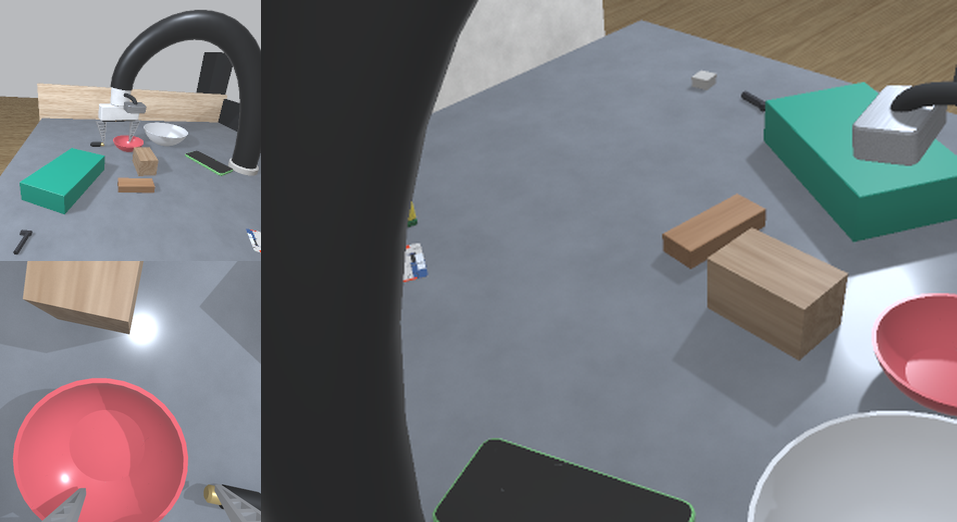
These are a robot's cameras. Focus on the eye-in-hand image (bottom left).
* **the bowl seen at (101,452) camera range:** 0.167 m
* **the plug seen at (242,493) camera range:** 0.161 m
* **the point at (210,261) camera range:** 0.150 m
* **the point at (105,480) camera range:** 0.170 m
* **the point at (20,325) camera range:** 0.158 m
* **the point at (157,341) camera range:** 0.158 m
